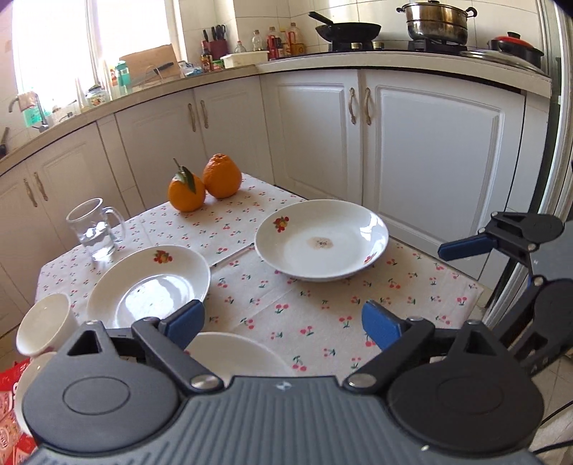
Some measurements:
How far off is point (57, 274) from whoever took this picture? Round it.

39 cm

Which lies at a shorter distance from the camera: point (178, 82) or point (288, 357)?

point (288, 357)

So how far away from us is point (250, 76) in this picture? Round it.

117 cm

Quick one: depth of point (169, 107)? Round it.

101 cm

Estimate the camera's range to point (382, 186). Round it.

99 cm

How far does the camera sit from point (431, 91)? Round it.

63 cm

